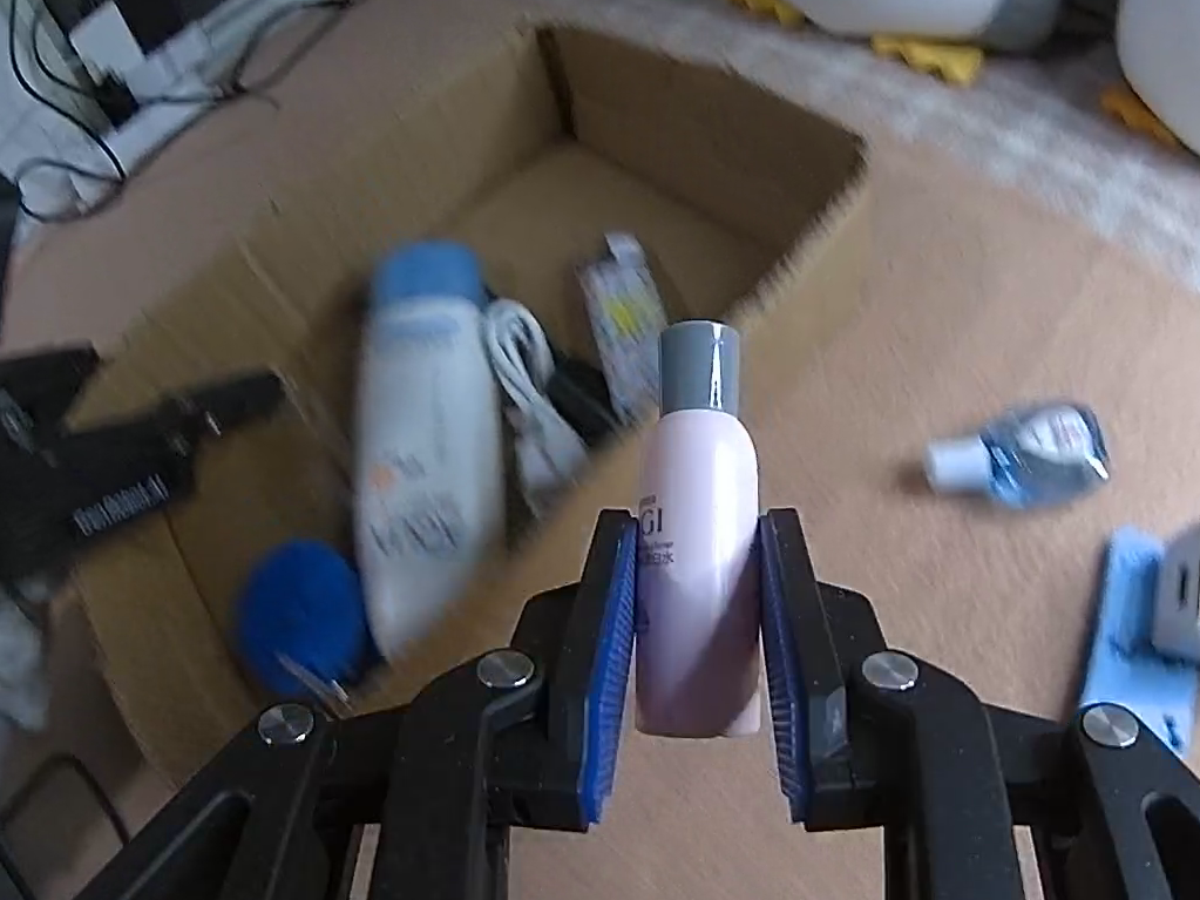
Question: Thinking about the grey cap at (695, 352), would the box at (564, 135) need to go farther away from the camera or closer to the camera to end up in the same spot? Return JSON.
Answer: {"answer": "closer"}

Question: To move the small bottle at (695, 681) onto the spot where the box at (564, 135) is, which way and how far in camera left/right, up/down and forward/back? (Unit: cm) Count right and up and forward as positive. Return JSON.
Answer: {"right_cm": -5.9, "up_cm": 14.3, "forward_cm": 21.3}

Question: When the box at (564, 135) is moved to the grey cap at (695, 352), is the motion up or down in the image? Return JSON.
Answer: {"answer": "down"}

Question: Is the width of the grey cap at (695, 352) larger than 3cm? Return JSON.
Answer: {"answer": false}

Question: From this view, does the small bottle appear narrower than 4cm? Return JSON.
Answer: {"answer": true}

